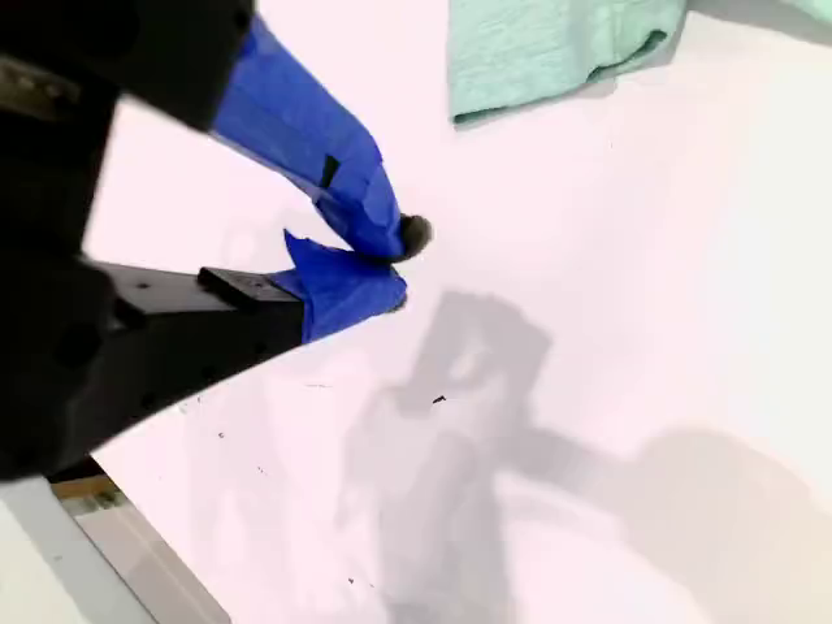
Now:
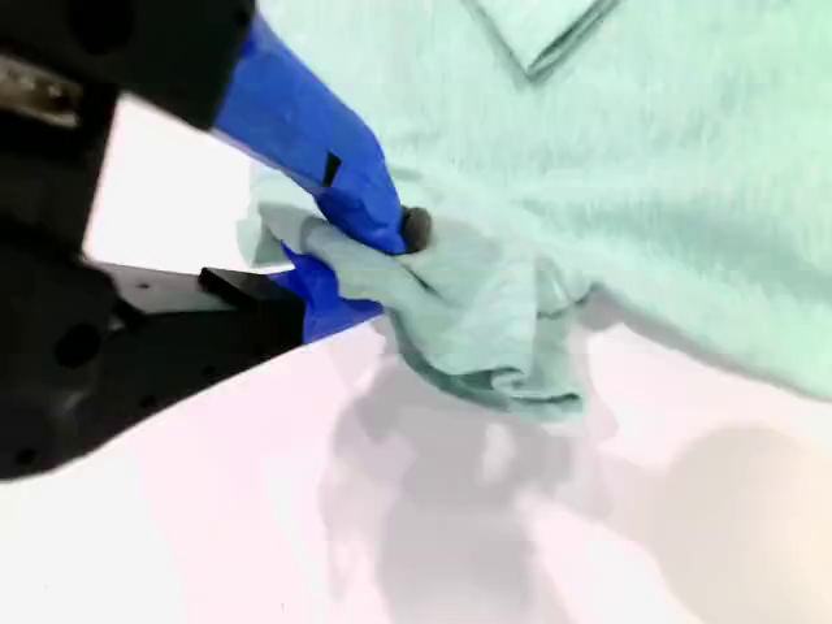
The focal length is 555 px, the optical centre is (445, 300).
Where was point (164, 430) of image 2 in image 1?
[207, 228]
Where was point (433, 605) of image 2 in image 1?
[396, 376]
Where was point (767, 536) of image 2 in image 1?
[649, 340]
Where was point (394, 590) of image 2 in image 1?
[369, 365]
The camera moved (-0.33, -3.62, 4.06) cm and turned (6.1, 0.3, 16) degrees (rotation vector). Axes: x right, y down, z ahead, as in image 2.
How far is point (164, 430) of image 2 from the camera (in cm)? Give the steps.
Match in image 1: (207, 228)
Lens distortion: too large to triangulate
Depth by eye ≈ 23.8 cm
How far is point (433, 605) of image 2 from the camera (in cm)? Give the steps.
Match in image 1: (396, 376)
Lens distortion: too large to triangulate
Depth by eye ≈ 15.4 cm
